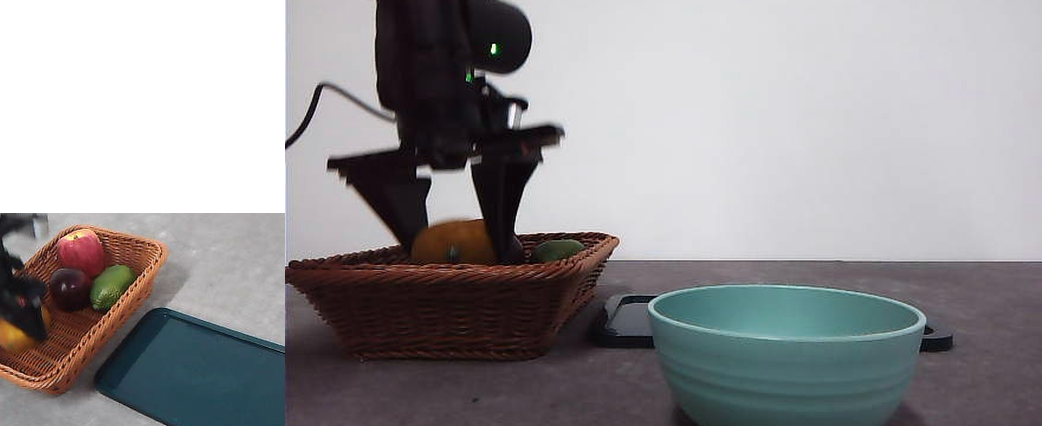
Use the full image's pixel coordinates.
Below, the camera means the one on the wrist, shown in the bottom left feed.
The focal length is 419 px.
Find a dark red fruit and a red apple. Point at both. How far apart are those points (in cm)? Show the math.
Dark red fruit: at (70, 285), depth ≈ 57.9 cm
Red apple: at (83, 249), depth ≈ 61.5 cm
Gap across the image ≈ 6.0 cm
Depth gap = 61.5 - 57.9 = 3.6 cm
Distance = sqrt(gap across the image^2 + depth gap^2) = sqrt(6.0^2 + 3.6^2) = 7.0 cm
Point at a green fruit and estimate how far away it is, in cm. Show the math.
Location: (112, 285)
Edges: (91, 306), (127, 266)
Apparent size = sqrt((127 - 91)^2 + (306 - 266)^2) = 54 px
Physical size ≈ 7.6 cm
Distance = focal length * physical size / apparent size = 419 * 7.6 / 54 = 59.0 cm
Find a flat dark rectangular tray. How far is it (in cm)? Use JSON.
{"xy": [217, 388], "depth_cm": 50.4}
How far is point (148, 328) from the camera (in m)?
0.58
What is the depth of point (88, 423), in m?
0.50
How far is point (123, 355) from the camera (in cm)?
55.9
